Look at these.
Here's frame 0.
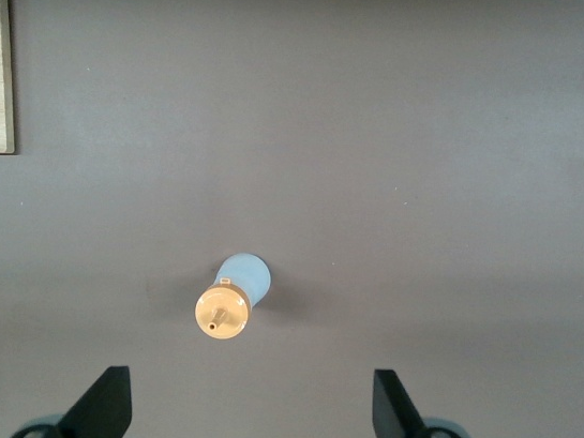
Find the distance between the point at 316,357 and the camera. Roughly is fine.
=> Approx. 57cm.
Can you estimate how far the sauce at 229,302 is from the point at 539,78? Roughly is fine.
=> Approx. 47cm.
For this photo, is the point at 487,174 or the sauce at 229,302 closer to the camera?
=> The sauce at 229,302.
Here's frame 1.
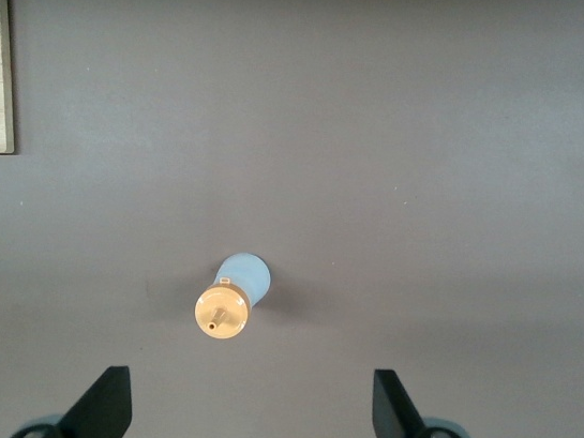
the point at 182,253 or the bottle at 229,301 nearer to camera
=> The bottle at 229,301.
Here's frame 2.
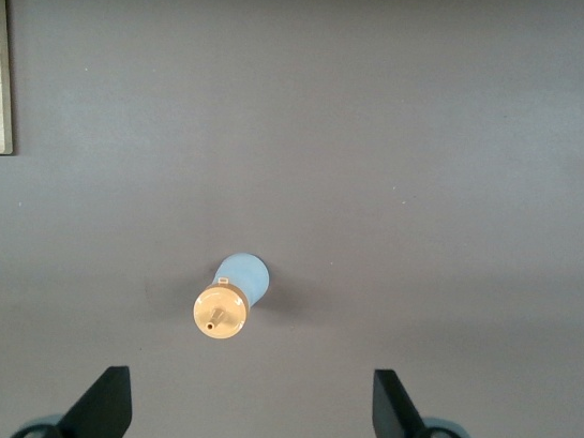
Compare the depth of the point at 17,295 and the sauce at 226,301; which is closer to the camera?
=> The sauce at 226,301.
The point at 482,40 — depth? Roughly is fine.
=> Approx. 53cm.
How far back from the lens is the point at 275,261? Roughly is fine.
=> Approx. 56cm.
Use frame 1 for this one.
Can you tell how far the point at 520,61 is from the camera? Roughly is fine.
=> Approx. 53cm.
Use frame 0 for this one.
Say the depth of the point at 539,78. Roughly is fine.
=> Approx. 53cm.
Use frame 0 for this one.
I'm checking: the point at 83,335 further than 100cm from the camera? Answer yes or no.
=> No.
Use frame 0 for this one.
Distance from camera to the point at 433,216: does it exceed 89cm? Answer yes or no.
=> No.
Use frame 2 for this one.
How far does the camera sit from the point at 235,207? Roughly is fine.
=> Approx. 55cm.
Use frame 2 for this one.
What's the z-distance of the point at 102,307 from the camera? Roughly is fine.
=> Approx. 57cm.
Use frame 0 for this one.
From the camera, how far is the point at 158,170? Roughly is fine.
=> Approx. 55cm.
